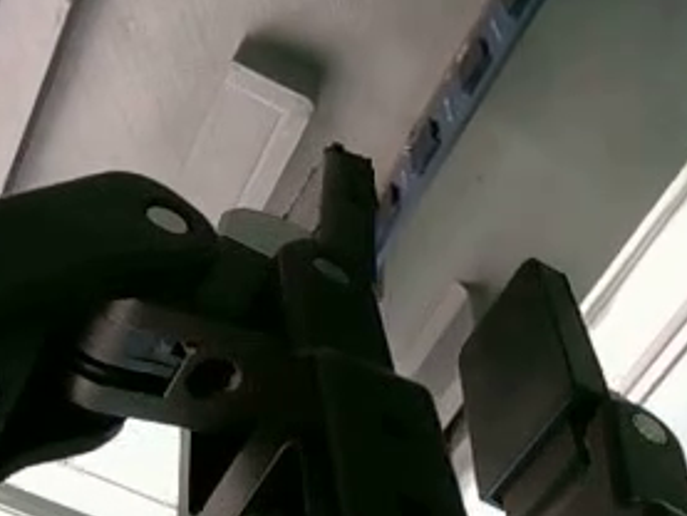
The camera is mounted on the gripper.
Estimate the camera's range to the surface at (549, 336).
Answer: 13.9 centimeters
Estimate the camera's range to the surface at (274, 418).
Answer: 10.2 centimeters
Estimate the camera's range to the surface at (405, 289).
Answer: 21.6 centimeters
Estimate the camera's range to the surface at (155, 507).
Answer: 25.8 centimeters
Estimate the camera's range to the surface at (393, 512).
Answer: 8.1 centimeters
